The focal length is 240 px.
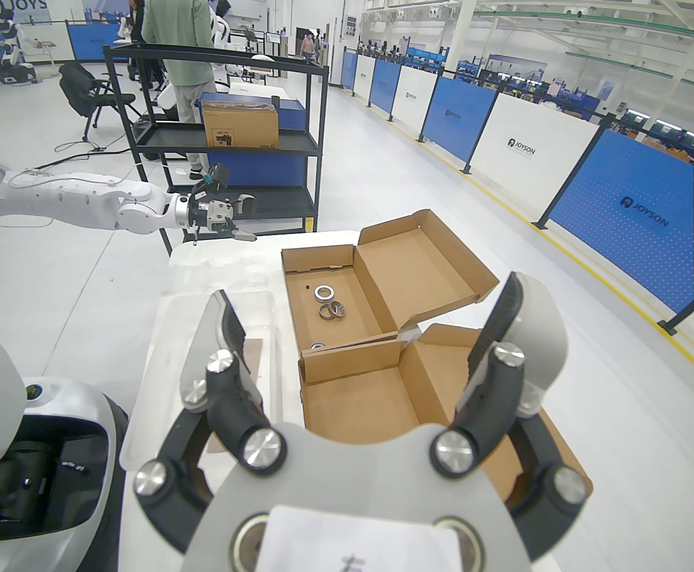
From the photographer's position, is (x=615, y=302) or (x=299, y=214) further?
(x=615, y=302)

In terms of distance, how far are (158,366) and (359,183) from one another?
2526mm

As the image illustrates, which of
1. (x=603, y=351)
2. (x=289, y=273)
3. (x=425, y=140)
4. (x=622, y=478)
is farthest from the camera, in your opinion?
(x=425, y=140)

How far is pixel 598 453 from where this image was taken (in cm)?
102.7

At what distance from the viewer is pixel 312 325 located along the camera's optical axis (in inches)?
23.90

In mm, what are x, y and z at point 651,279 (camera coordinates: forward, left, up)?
(1829, -2152, -90)

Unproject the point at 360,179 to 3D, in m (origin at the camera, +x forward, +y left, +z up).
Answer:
(2.792, 0.081, 1.017)

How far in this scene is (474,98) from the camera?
3.138 metres

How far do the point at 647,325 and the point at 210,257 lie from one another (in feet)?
8.608

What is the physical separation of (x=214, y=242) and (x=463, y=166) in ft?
11.710

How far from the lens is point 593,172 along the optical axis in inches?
83.92

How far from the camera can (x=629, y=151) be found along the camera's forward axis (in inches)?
75.91

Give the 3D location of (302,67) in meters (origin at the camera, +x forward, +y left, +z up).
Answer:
(1.091, 0.296, 0.902)

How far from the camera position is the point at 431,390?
46.8cm

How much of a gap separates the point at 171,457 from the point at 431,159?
13.965 ft

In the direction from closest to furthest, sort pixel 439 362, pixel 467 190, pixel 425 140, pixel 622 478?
1. pixel 439 362
2. pixel 622 478
3. pixel 467 190
4. pixel 425 140

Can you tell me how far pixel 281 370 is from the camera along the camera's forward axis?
0.514 metres

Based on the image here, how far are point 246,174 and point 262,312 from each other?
1187mm

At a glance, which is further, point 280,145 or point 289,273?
point 280,145

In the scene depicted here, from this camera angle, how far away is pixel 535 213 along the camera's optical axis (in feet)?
8.506

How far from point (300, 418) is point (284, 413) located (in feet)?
0.106

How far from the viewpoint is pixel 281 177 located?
1.559 meters
